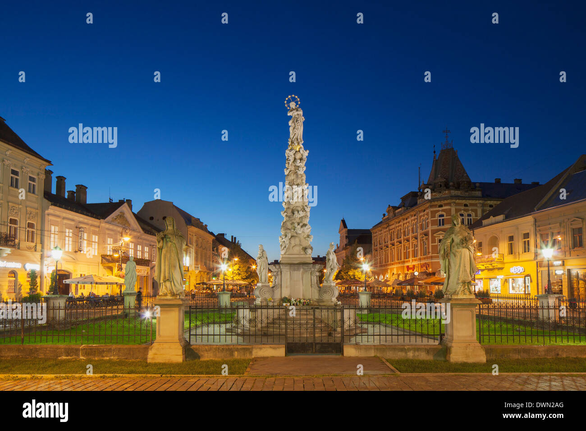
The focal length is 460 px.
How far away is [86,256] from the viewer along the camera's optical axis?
42250 mm

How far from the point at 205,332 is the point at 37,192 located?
2618 centimetres

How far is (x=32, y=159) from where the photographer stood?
117 ft

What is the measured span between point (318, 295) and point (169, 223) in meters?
8.67

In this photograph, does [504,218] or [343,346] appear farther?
[504,218]

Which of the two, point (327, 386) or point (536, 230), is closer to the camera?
point (327, 386)

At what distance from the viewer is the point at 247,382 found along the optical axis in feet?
29.9

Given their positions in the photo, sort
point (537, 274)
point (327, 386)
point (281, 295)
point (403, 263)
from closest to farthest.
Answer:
point (327, 386) < point (281, 295) < point (537, 274) < point (403, 263)

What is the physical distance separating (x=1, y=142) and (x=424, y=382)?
108ft

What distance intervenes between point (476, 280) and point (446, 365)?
40.9 m

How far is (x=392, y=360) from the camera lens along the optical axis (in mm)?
11586

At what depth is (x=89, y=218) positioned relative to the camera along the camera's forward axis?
42781 millimetres

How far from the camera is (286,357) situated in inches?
470

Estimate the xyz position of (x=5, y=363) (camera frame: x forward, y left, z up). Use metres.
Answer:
(11.23, 7.01, -3.61)

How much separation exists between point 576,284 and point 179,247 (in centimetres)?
3293

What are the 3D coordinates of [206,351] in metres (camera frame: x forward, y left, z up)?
(11.80, 2.22, -3.49)

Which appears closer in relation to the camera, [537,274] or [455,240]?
[455,240]

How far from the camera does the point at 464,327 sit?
11516 mm

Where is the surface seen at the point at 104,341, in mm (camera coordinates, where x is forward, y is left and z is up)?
(13469, 5502, -3670)

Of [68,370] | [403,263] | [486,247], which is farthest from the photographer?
[403,263]

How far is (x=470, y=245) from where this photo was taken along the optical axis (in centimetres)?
1183

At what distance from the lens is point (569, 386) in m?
8.92
